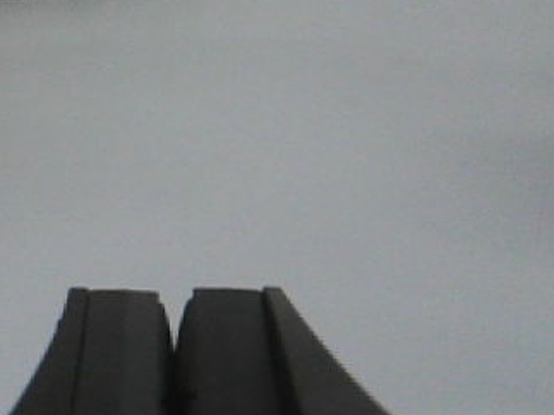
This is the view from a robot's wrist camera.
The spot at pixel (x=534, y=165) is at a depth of 1611 mm.
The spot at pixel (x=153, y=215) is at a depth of 1453 mm.
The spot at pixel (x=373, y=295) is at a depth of 1346 mm.
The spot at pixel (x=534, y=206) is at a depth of 1523 mm.
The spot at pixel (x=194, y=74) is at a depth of 1782 mm.
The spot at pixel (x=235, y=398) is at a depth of 114 mm.
